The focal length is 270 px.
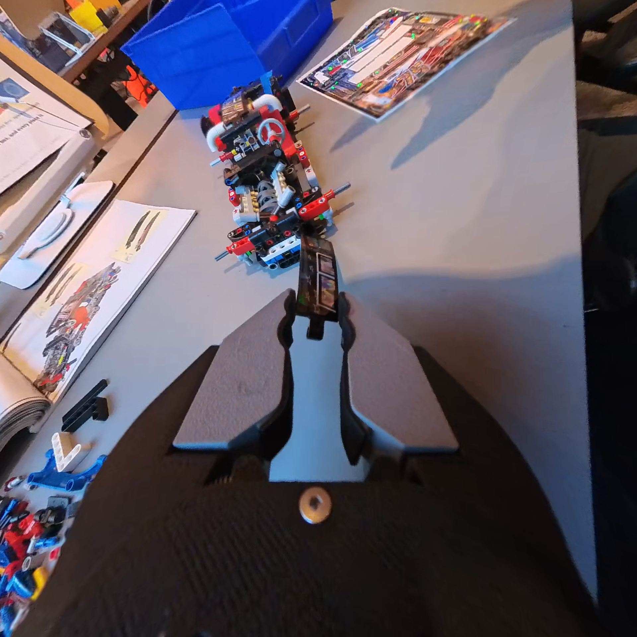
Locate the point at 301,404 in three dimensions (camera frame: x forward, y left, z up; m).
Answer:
(0.169, 0.011, -0.055)

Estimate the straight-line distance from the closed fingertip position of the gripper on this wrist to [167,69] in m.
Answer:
0.536

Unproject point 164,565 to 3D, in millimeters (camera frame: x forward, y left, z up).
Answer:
(43, 25, -39)

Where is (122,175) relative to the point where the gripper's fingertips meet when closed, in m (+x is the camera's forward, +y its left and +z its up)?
(0.319, 0.345, 0.237)

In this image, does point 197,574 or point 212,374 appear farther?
point 212,374

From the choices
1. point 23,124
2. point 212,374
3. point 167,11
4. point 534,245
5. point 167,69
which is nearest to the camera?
point 212,374

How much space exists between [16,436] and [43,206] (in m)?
0.290

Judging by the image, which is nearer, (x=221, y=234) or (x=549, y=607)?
(x=549, y=607)

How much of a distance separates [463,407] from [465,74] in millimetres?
325

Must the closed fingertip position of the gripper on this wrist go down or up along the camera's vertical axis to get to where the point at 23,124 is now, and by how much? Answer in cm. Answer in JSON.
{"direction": "up", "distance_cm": 24.5}

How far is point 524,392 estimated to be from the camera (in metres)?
0.131

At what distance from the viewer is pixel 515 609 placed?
3.9 centimetres

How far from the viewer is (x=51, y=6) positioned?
129.5 cm

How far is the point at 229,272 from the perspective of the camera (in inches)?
9.89

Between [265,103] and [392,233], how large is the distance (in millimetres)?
171

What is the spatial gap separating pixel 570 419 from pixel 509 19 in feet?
1.230

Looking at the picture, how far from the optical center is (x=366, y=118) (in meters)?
0.279

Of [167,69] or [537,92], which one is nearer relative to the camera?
[537,92]

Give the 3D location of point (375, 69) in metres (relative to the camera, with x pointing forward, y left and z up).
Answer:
(0.315, -0.067, 0.293)

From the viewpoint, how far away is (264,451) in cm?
7.1

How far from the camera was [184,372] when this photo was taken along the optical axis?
83 mm

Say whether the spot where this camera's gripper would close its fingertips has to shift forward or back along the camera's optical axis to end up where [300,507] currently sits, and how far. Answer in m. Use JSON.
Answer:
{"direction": "back", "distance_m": 0.102}

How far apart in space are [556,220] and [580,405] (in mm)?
110

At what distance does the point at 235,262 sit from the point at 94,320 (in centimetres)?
17.5

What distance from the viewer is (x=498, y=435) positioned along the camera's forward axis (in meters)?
0.066

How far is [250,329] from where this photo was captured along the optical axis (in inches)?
4.01

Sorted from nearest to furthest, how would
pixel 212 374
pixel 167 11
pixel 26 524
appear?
pixel 212 374 < pixel 26 524 < pixel 167 11
